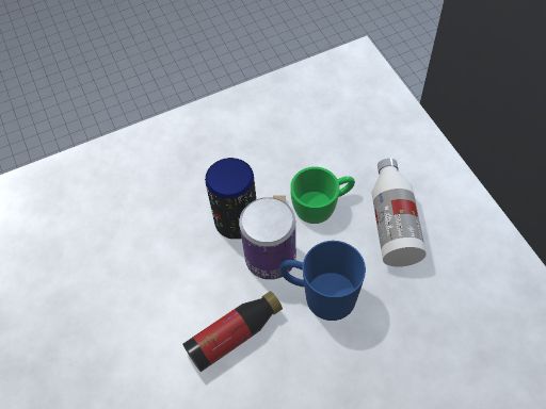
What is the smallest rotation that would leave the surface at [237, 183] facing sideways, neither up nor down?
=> 90 deg
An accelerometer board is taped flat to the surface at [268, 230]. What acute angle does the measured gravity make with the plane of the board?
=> 90 deg
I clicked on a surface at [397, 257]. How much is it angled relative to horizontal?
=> 90 deg
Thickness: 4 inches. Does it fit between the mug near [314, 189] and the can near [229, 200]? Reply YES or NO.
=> NO
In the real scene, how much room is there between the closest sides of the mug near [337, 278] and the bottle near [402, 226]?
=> 2 inches
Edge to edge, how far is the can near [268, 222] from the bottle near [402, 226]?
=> 5 inches
